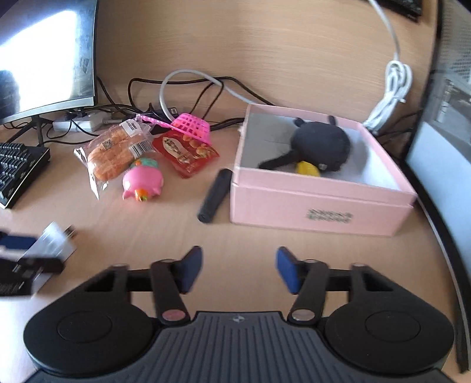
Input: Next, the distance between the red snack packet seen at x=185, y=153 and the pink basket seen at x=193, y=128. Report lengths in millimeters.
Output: Around 42 mm, point to point.
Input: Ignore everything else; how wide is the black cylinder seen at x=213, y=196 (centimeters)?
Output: That'd be about 2.1 cm.
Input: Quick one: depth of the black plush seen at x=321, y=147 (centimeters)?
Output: 27.9 cm from the camera.
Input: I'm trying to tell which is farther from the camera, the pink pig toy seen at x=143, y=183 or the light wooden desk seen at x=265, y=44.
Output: The light wooden desk lies farther out.
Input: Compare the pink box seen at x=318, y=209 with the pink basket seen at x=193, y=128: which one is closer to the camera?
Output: I'd say the pink box.
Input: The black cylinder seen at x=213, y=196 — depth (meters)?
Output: It's 0.237 m away.
